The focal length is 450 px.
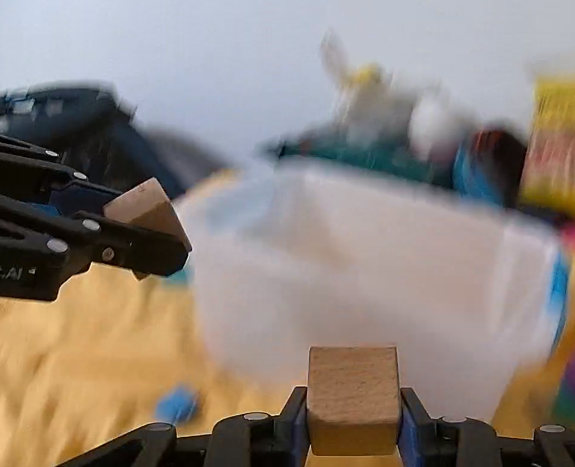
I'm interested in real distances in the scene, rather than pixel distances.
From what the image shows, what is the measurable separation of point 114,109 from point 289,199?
0.564 metres

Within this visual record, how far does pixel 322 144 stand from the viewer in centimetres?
74.0

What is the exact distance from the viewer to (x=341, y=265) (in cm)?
45.0

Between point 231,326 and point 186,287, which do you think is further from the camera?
point 186,287

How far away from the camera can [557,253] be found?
0.301 meters

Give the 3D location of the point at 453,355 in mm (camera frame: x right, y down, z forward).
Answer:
(93, 68, 235)

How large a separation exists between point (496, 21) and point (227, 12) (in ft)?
1.884

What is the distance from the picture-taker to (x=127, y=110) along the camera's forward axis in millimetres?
866

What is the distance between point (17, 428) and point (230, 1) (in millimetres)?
915

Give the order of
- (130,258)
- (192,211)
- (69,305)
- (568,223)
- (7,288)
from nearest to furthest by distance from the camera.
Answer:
(7,288), (130,258), (192,211), (69,305), (568,223)

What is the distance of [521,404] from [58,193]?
383mm

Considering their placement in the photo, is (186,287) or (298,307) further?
(186,287)

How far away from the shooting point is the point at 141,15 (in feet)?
3.424

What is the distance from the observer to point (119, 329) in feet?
1.356

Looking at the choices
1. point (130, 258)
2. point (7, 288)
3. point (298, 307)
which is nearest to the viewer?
point (7, 288)

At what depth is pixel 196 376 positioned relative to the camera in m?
0.361

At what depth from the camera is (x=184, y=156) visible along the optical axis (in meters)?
1.178

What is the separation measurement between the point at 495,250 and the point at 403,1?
0.569m

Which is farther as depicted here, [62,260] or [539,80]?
[539,80]

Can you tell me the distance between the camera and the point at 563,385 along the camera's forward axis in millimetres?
300

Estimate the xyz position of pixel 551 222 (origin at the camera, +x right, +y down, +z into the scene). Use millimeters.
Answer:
(354, -25, 535)

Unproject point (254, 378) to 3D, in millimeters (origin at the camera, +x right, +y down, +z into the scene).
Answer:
(-29, 117, 353)

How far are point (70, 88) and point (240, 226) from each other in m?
0.969
